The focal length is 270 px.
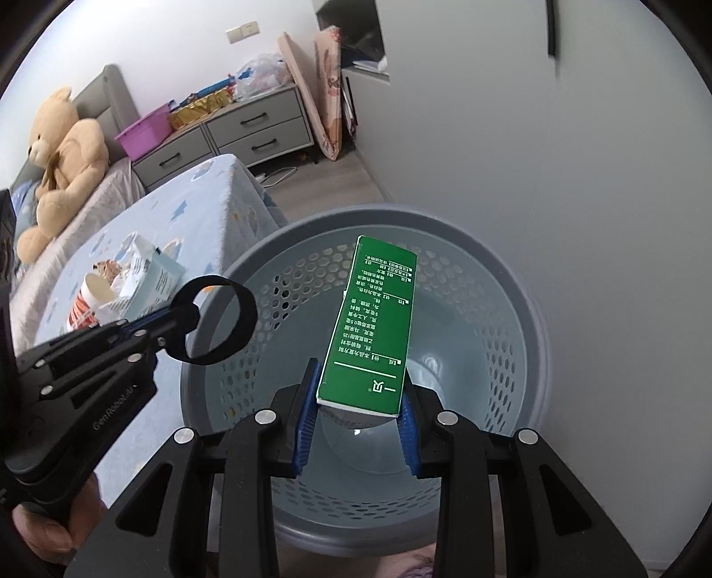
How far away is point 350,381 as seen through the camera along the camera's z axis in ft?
0.296

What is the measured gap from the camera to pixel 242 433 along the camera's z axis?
2.65 inches

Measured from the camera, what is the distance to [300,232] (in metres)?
0.240

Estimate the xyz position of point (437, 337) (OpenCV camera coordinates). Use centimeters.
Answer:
(9.4, 4.6, 30.7)

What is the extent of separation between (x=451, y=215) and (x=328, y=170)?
0.911 meters

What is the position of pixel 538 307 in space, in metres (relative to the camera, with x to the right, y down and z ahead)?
(0.119, 0.007, 0.150)

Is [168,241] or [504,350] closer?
[504,350]

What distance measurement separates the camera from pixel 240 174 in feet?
1.527

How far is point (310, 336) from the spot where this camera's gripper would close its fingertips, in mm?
201

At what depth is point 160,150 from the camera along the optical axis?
3.049 ft

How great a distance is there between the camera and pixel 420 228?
228 millimetres

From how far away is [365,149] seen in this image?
1063mm

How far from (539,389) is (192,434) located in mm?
162

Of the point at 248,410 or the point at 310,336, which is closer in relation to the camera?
the point at 248,410

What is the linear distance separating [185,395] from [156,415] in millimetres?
71

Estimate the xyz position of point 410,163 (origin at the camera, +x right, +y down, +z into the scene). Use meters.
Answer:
(0.139, -0.344, 0.633)

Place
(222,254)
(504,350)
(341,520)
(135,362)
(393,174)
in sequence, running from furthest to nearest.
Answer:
1. (393,174)
2. (222,254)
3. (504,350)
4. (341,520)
5. (135,362)

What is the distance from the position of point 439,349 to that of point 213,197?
1.328 feet

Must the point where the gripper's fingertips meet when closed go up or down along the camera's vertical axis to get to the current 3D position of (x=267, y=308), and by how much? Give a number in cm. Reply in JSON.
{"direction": "up", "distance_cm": 2.6}

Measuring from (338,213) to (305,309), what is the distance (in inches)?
4.53

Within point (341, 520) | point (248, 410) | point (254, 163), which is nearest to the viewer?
point (341, 520)

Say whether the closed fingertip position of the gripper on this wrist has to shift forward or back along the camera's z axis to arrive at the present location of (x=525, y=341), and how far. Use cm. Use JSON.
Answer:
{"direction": "forward", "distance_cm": 2.5}

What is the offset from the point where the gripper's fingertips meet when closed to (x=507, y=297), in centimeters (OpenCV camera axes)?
(10.8, -3.7, 4.8)

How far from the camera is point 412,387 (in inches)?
3.74

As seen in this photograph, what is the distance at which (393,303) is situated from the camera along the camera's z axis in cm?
10.9

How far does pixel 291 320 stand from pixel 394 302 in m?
0.201

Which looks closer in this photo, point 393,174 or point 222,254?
point 222,254
